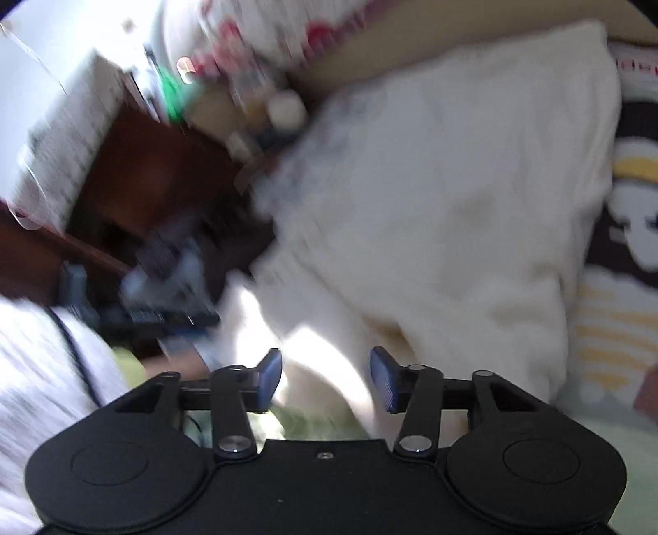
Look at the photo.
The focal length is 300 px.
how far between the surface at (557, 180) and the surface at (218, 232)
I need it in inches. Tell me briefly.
About 25.6 inches.
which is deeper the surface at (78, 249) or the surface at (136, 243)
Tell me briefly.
The surface at (136, 243) is further away.
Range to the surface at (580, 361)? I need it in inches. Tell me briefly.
6.5 inches.
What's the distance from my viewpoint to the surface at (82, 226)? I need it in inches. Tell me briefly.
Somewhere near 26.5 inches.
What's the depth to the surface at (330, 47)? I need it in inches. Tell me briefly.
Depth: 25.0 inches.
